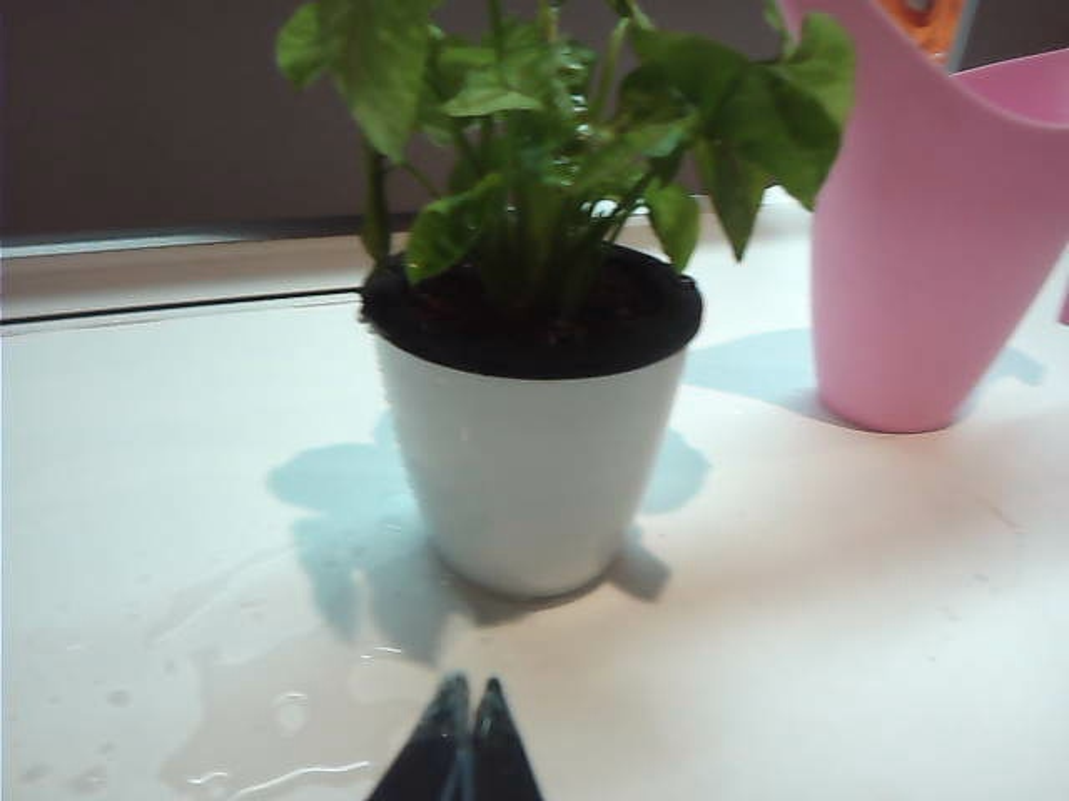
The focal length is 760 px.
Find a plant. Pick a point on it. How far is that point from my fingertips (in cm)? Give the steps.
Where the fingertips would meet: at (474, 706), depth ≈ 9.5 cm
Plant: at (565, 146), depth ≈ 21.8 cm
Forward = object depth − fingertip depth = 21.8 − 9.5 = 12.3 cm
Right of the fingertips ≈ 1.4 cm
Down from the fingertips ≈ -11.2 cm
Distance = √(forward² + right² + down²) = √(12.3² + 1.4² + (-11.2)²) = 16.7 cm
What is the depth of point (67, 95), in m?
0.578
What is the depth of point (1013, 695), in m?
0.297
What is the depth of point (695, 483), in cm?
40.7
